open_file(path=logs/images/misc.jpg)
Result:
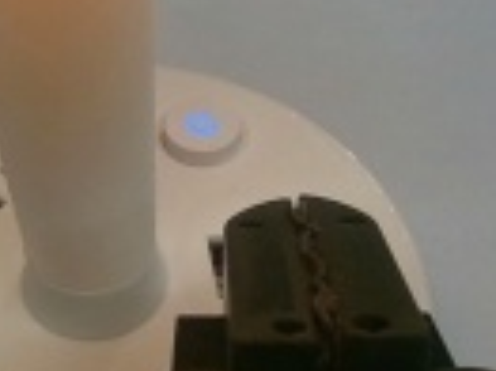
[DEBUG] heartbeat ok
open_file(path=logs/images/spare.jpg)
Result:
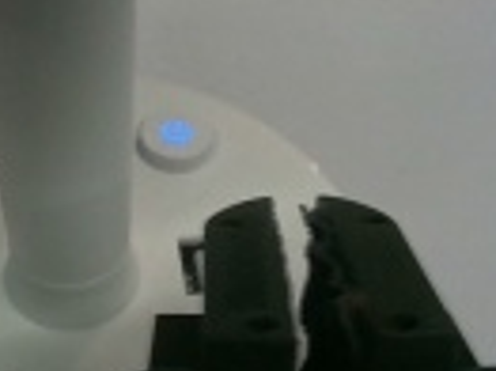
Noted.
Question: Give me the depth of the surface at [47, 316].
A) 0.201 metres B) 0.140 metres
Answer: B

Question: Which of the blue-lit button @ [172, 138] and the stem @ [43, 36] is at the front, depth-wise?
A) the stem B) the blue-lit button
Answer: A

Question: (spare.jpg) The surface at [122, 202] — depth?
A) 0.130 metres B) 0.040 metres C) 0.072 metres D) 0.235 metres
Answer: A

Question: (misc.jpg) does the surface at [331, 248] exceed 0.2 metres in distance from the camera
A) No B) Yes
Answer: A

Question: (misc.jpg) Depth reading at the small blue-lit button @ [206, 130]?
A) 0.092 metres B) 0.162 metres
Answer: B

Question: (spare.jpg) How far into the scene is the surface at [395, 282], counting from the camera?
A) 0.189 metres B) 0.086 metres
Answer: B

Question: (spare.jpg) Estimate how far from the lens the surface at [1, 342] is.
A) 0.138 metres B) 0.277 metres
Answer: A

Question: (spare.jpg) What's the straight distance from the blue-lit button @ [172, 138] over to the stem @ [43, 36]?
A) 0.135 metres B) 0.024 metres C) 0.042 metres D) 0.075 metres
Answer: D

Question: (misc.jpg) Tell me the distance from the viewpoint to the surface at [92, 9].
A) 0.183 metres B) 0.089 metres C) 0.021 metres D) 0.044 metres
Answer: B

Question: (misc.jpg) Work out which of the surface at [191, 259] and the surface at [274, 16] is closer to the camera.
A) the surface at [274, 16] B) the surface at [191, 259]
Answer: B

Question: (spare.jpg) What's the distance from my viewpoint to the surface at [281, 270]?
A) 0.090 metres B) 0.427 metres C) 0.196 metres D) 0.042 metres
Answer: A

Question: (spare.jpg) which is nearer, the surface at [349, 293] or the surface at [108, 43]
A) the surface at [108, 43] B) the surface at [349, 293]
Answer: B

